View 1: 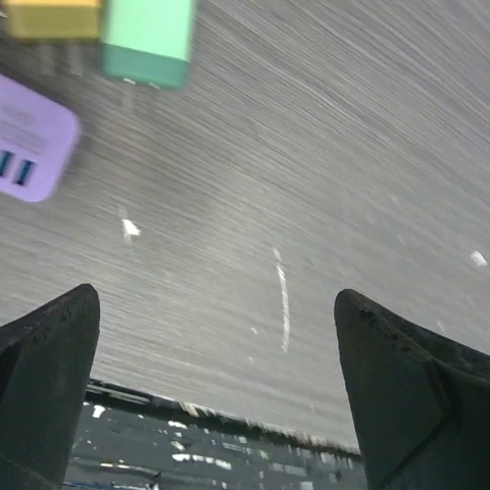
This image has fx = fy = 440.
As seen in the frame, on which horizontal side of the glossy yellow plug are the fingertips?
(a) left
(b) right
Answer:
(b) right
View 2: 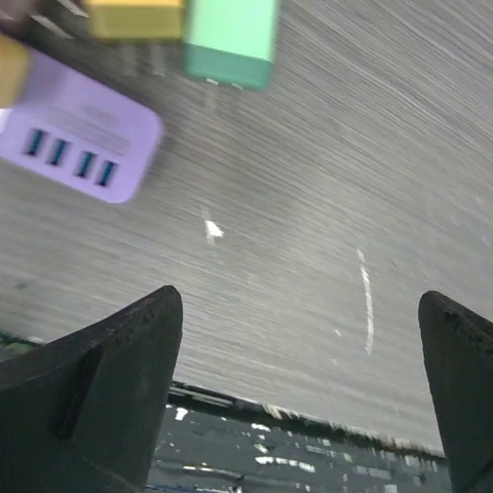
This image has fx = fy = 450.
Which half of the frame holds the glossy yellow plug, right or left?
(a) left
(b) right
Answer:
(a) left
